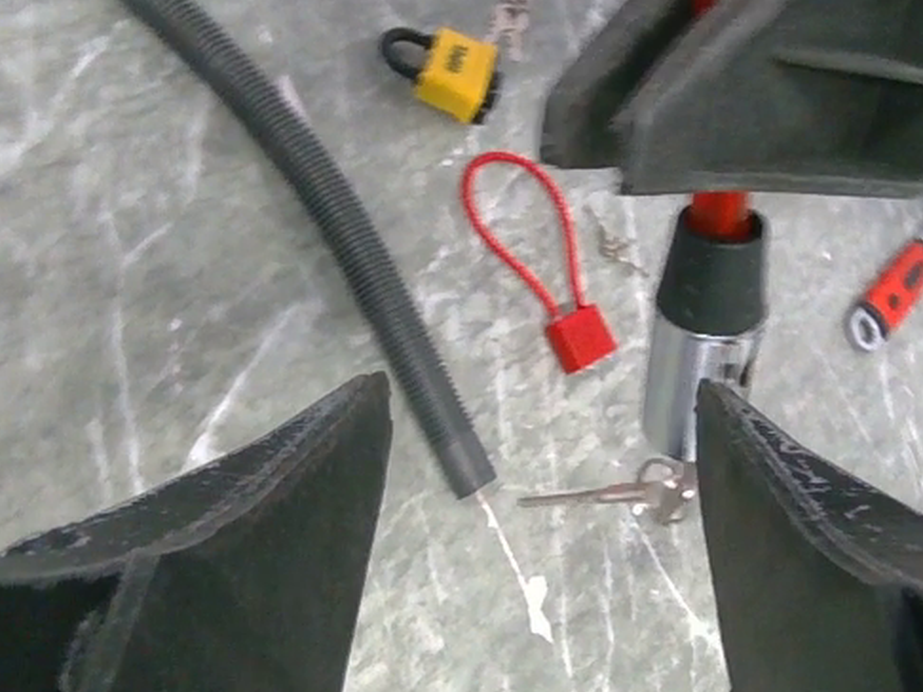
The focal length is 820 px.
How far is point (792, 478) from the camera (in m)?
0.097
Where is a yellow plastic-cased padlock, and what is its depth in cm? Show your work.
Location: (456, 84)
Edges: (446, 113), (476, 39)
Size in pixels = sqrt((476 - 446)**2 + (113 - 39)**2) = 80 px
Actual size ~ 4.7 cm
Depth = focal length * actual size / size in pixels = 820 * 4.7 / 80 = 48.2 cm
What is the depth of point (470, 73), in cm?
46.5
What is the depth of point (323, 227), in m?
0.412
